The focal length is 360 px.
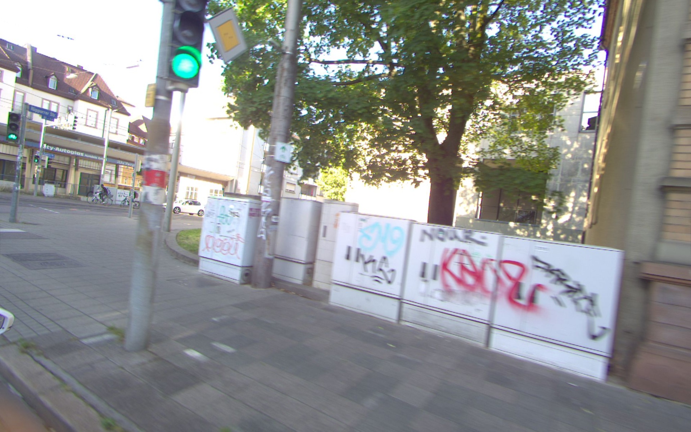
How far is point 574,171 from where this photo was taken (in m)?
20.9

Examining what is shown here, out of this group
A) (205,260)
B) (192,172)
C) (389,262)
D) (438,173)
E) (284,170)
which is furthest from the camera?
(192,172)

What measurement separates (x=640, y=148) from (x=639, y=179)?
0.42 meters

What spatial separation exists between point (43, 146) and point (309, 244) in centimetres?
3478

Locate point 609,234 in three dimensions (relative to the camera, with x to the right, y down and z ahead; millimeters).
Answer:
(4610, 153, 6250)

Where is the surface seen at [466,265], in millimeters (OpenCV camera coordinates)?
(1497, 477, 4461)

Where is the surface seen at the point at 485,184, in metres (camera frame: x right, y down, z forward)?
(2.84, -0.82, 7.30)

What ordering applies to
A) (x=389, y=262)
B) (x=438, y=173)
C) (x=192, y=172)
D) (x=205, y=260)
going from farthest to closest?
(x=192, y=172) → (x=438, y=173) → (x=205, y=260) → (x=389, y=262)

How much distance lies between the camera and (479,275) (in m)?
4.36

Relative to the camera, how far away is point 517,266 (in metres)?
4.18

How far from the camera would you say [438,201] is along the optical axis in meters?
9.14

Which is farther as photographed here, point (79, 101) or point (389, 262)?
point (79, 101)

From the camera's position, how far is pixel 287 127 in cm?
589

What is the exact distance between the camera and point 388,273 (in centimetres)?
497

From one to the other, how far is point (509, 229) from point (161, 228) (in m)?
22.8

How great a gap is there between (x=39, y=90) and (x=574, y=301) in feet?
214

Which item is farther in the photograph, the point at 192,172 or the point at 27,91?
the point at 27,91

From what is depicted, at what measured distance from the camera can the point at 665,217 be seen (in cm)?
372

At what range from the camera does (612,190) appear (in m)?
6.70

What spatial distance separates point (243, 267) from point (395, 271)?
2714 mm

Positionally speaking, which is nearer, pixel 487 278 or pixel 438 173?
pixel 487 278

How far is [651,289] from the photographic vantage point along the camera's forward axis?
373 centimetres

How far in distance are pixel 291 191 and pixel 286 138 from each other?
5021 cm
